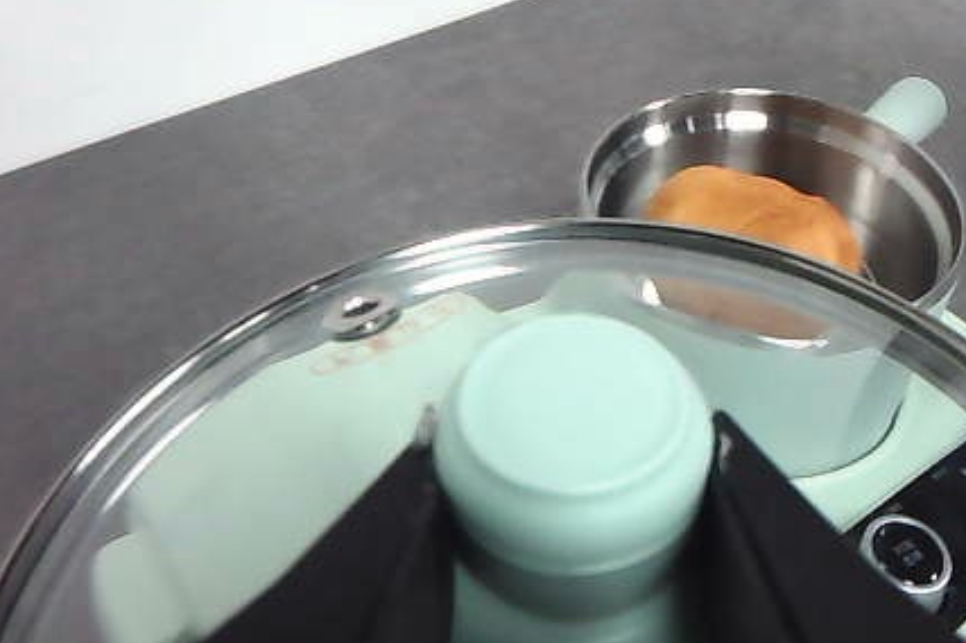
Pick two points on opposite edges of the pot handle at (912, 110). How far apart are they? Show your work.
True size ≈ 3.1 cm
Edge pixels: (889, 87), (932, 130)
Size in the image = √((932 − 889)² + (130 − 87)²) = 61 px
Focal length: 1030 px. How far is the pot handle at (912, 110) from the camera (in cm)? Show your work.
Depth = focal length × true size ÷ size in the image = 1030 × 3.1 ÷ 61 = 52.3 cm
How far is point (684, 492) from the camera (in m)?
0.105
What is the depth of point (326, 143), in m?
0.681
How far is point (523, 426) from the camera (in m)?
0.108
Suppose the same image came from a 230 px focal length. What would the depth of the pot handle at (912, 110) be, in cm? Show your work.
Depth = focal length × true size ÷ size in the image = 230 × 3.1 ÷ 61 = 11.7 cm
